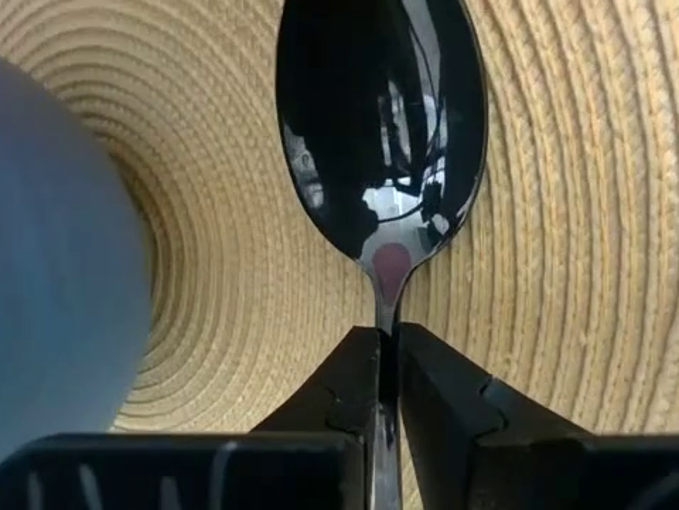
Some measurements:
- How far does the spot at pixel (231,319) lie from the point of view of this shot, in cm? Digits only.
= 14.5
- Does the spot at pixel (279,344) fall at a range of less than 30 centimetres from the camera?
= Yes
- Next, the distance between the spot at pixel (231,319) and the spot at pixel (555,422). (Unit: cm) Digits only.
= 10.6
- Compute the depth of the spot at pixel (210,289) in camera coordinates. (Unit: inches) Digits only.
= 5.8
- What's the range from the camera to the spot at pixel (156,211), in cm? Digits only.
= 15.2
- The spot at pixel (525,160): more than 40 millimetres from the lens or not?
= Yes
